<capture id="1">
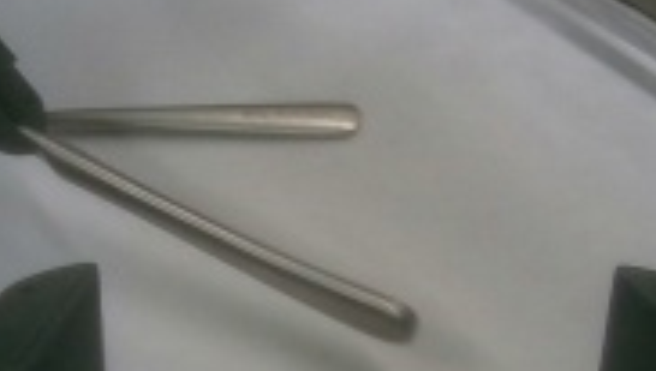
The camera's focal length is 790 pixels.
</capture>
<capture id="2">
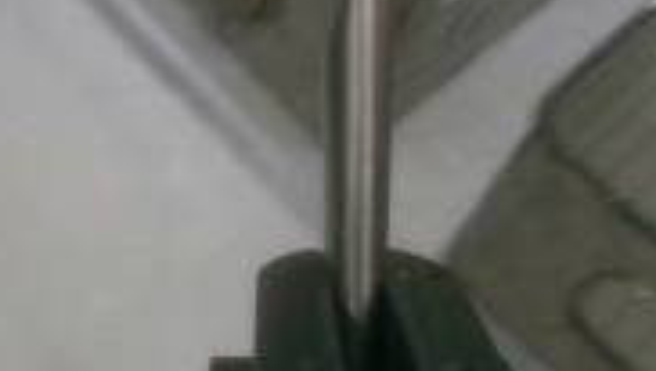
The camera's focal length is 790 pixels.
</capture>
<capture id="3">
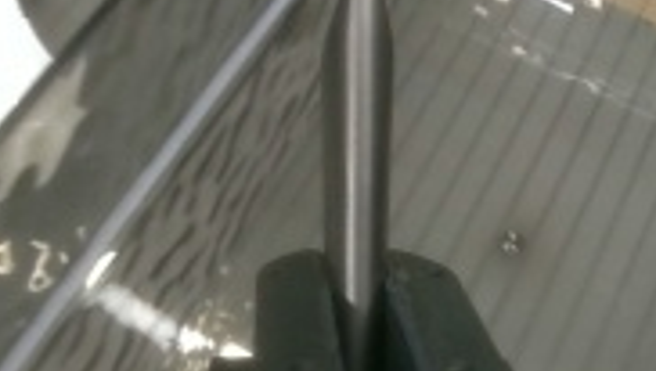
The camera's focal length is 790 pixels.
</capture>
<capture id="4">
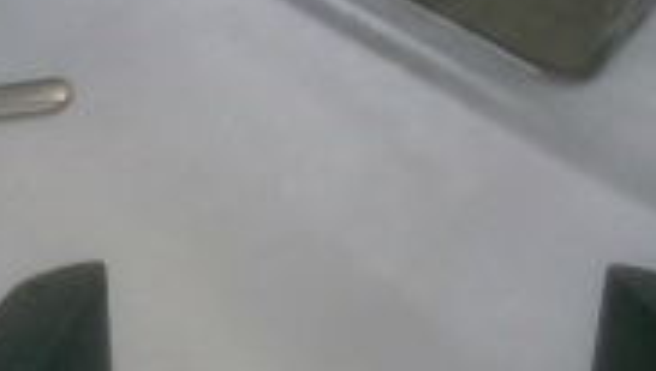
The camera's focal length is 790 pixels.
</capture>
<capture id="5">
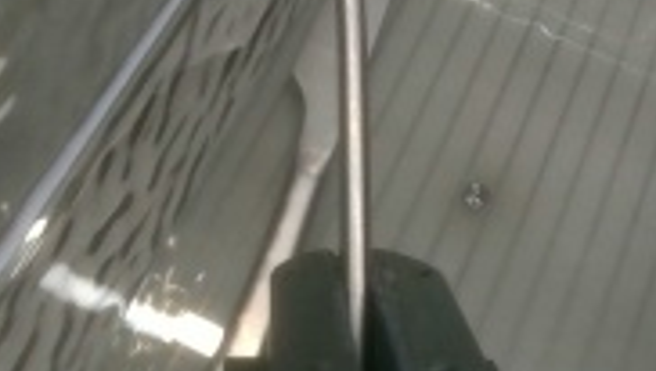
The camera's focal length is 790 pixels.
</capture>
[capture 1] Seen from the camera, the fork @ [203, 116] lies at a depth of 26.5 cm.
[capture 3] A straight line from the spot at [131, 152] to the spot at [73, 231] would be 3.0 cm long.
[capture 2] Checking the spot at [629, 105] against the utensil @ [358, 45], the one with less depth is the utensil @ [358, 45].
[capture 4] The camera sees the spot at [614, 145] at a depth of 22.7 cm.
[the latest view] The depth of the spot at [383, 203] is 23.6 cm.
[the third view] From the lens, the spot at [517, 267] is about 24.9 cm away.
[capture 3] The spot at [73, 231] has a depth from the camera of 22.4 cm.
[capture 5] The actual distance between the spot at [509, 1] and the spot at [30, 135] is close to 16.2 cm.
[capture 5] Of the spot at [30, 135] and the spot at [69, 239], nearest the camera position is the spot at [69, 239].
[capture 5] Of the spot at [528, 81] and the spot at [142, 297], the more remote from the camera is the spot at [528, 81].
